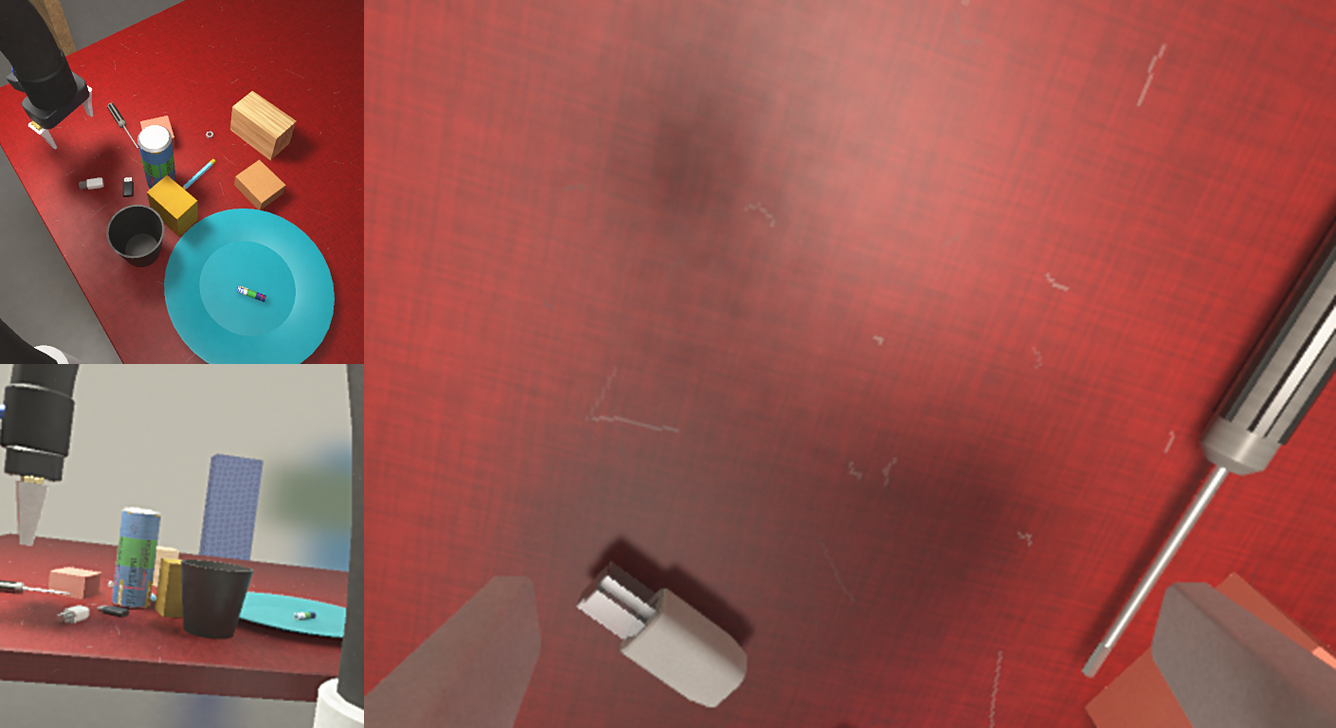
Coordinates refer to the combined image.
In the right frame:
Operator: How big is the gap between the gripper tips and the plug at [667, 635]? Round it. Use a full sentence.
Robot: The distance from the fingertips to the plug at [667, 635] is 9 centimetres.
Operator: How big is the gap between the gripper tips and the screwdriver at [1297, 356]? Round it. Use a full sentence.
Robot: The distance from the fingertips to the screwdriver at [1297, 356] is 13 centimetres.
